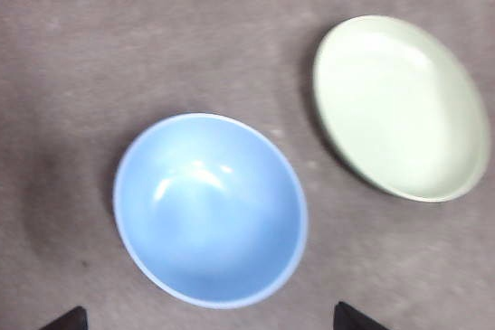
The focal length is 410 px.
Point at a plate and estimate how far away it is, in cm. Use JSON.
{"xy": [402, 107], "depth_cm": 42.9}
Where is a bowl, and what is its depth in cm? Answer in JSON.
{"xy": [211, 210], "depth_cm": 32.8}
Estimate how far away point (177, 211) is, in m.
0.319
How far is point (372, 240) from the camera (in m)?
0.378
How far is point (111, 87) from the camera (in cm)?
33.8
